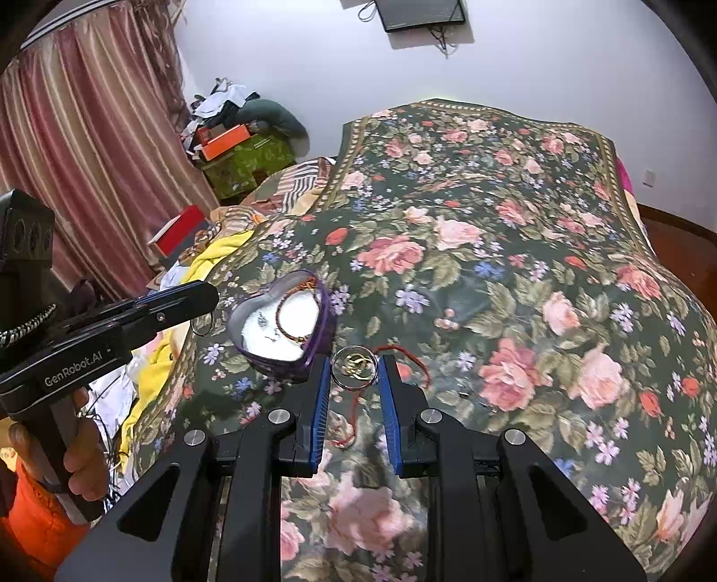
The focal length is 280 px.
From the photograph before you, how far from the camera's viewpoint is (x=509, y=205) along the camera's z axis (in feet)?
1.10

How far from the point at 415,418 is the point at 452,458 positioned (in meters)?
0.02

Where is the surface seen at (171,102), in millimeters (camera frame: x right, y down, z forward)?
(-1295, -1410, 1324)

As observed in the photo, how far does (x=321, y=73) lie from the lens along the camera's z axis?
1.19 meters

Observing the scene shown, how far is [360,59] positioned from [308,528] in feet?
5.51

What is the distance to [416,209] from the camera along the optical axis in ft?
1.01

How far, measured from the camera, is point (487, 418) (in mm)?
163

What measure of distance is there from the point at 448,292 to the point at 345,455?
151 millimetres

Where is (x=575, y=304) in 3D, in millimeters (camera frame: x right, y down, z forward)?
(185, 7, 171)

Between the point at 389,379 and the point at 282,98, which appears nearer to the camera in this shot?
the point at 389,379

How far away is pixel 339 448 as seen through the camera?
17.8 centimetres

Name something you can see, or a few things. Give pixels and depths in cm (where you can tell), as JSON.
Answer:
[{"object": "dark green floral bedspread", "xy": [516, 215], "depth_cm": 32.6}, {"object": "silver bangle", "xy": [354, 365]}, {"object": "red cord", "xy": [416, 360]}, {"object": "small purple heart-shaped box", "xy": [282, 331], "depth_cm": 23.8}]

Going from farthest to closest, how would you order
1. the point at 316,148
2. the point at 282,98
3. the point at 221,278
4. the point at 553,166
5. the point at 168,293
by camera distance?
the point at 316,148
the point at 282,98
the point at 553,166
the point at 221,278
the point at 168,293

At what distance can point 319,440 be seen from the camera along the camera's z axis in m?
0.07

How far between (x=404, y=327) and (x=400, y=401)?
14.4cm

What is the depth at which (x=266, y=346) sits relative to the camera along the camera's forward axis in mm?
237

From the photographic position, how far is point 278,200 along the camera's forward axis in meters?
1.01

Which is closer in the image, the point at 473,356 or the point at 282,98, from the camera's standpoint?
the point at 473,356
